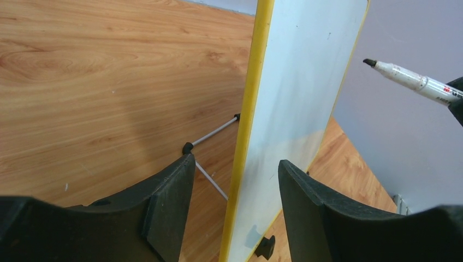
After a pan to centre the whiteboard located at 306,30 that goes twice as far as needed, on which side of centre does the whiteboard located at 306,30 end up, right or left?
left
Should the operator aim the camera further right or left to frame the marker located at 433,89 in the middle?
right
